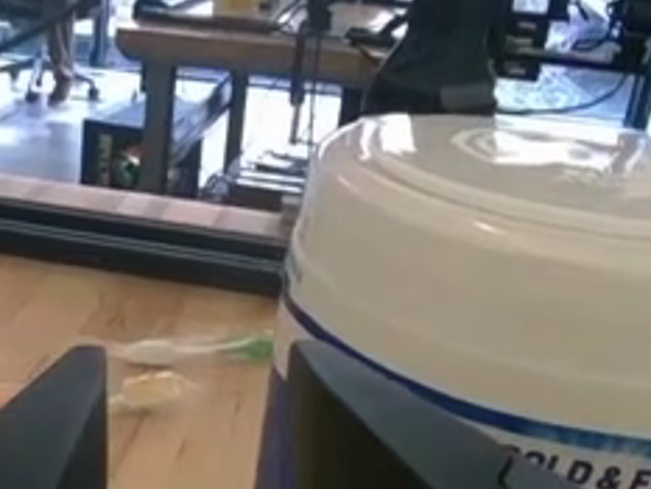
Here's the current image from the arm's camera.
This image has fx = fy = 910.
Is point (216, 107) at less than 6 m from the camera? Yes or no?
Yes.
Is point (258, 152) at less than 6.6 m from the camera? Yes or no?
Yes.
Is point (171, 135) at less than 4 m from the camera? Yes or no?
Yes.
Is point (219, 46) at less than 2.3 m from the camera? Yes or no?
Yes.
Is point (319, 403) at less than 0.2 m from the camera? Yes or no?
Yes.
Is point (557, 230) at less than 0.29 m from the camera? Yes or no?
Yes.
